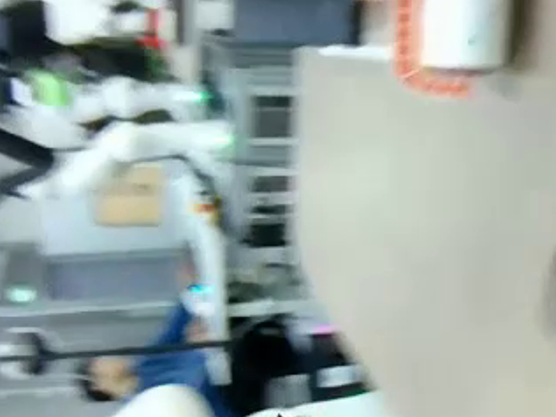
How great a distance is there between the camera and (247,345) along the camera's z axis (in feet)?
8.052

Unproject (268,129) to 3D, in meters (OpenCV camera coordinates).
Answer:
(-0.037, -0.278, 2.242)

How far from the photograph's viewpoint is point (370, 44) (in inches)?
15.01

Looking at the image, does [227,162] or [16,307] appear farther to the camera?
[16,307]

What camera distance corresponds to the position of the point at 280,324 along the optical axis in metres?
2.540

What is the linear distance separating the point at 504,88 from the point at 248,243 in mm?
1898

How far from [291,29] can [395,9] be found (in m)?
0.062

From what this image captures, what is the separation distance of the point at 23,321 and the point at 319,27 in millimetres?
5093

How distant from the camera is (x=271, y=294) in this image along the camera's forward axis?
2.420 metres

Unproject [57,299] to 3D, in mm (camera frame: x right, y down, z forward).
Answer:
(-1853, 742, 5119)

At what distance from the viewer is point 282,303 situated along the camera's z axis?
7.835 ft

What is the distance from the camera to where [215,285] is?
7.506 feet

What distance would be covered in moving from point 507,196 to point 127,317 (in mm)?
5033

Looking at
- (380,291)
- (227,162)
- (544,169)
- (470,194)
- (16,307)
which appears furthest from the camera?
(16,307)

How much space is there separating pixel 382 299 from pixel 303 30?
298 millimetres

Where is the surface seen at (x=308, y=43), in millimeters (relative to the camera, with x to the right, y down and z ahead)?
(17, -98, 372)

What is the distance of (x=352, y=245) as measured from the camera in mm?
654

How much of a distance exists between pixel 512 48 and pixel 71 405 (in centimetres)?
424.0

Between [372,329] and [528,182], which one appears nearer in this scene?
[528,182]

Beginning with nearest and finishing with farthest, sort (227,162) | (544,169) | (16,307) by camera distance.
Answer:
(544,169) < (227,162) < (16,307)

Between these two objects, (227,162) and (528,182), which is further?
(227,162)

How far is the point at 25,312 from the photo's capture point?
4.967 meters

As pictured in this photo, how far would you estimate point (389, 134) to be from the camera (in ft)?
1.774
